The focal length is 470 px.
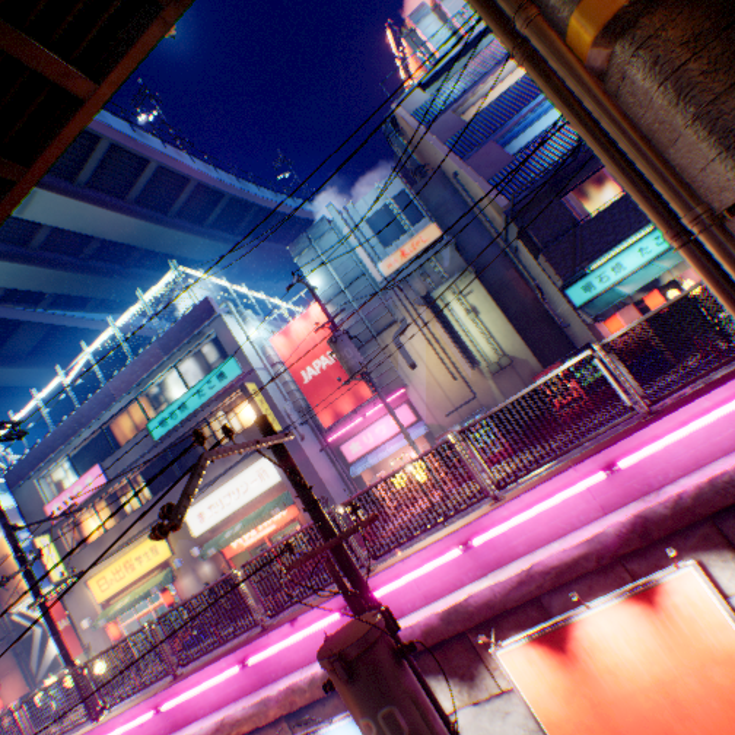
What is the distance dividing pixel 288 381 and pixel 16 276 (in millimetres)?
19100

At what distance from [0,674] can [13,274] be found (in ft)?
84.9

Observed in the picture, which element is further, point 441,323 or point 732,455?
point 441,323

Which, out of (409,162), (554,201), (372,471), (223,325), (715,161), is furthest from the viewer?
(409,162)

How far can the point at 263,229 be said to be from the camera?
4125 centimetres

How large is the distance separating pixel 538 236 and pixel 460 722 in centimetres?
1416

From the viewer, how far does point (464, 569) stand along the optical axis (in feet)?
23.9

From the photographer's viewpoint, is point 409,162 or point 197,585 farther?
point 409,162

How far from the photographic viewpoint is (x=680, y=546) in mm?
6260

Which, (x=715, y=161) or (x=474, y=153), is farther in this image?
(x=474, y=153)

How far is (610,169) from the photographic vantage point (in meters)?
5.37

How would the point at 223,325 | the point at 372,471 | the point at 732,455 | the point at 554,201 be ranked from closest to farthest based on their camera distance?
the point at 732,455
the point at 554,201
the point at 223,325
the point at 372,471

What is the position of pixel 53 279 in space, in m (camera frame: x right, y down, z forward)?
(-20.12, -5.59, 28.54)

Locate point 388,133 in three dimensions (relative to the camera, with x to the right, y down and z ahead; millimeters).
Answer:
(967, -12242, 25443)

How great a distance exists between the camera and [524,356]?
1899cm

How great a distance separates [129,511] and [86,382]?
90.7ft

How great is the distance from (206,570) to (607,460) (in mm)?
19564

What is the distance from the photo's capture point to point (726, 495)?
237 inches

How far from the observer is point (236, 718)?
302 inches

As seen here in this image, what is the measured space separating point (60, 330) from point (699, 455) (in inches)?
1744

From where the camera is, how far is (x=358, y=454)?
2108 cm

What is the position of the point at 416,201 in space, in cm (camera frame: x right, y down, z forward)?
(192, -685, 2010)

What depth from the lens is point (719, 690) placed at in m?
5.55
